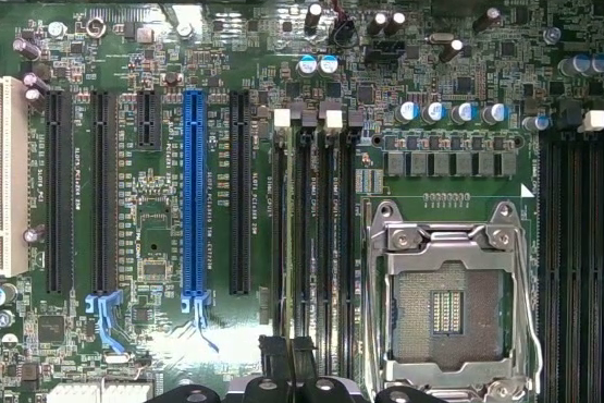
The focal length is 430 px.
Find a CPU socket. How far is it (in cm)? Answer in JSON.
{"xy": [450, 333], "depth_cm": 19.8}
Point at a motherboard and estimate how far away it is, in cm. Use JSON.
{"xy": [198, 180], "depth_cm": 19.5}
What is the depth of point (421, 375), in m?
0.195
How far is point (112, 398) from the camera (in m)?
0.190
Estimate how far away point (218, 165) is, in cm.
19.8
